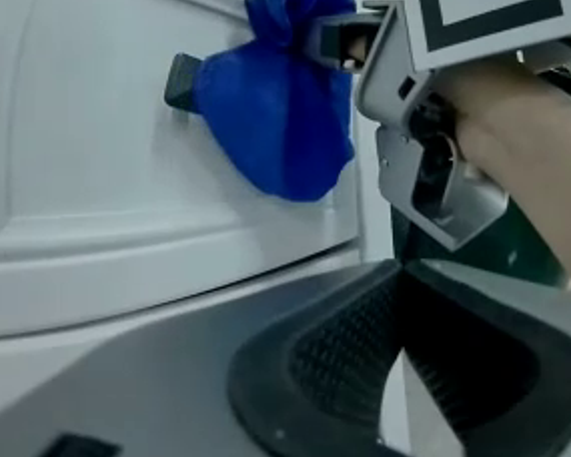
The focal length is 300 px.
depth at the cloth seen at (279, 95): 190mm
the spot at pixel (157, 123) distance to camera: 174mm
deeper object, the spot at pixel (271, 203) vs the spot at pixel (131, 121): the spot at pixel (271, 203)
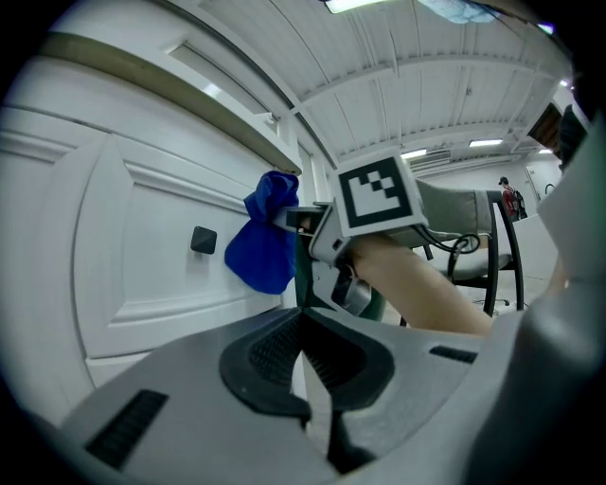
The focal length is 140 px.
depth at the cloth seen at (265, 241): 197mm
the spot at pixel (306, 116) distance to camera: 1905mm
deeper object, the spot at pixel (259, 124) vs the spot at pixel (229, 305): the spot at pixel (259, 124)
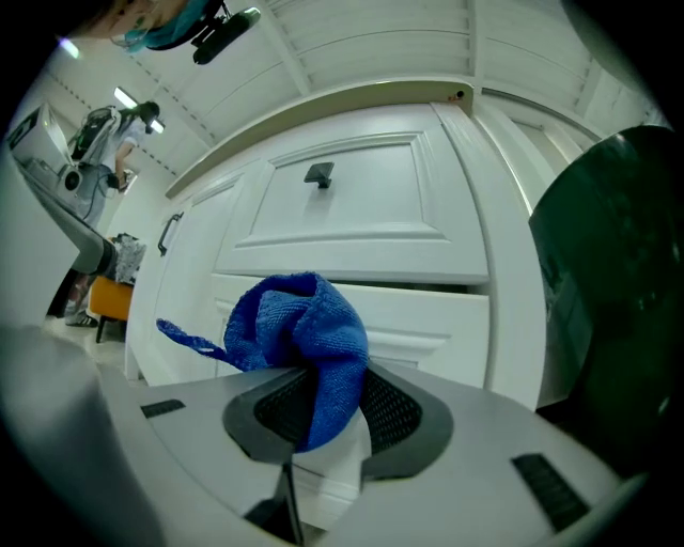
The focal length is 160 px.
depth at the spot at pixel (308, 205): 173mm
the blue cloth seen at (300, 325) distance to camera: 85mm
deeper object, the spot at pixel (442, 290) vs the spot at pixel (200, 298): the spot at pixel (200, 298)
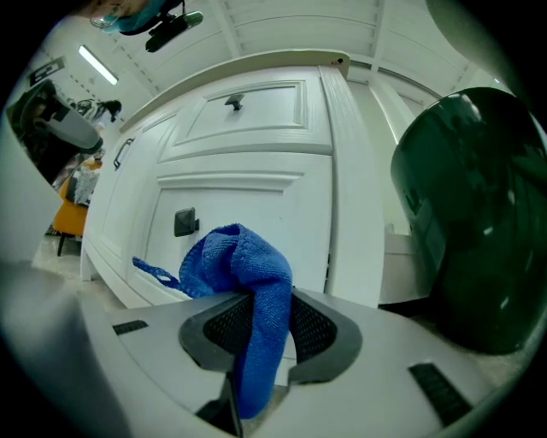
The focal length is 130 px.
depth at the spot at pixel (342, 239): 111mm
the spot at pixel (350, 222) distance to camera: 113mm
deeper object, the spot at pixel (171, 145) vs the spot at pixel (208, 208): the spot at pixel (171, 145)
